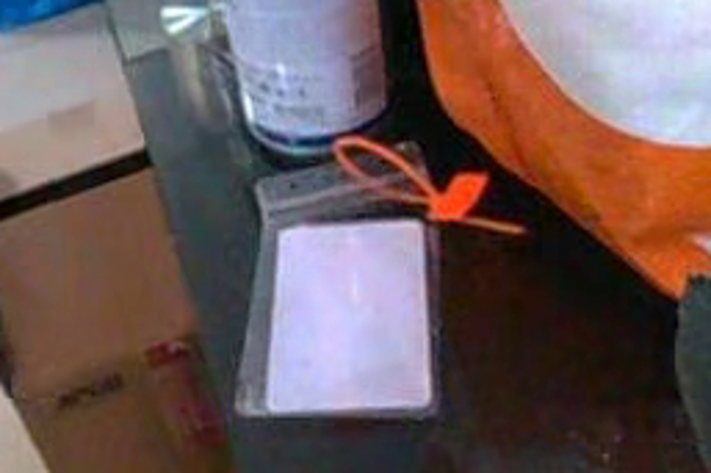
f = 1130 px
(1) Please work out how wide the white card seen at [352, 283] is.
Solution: It's about 50mm across.
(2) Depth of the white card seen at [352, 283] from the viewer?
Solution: The depth is 375mm.
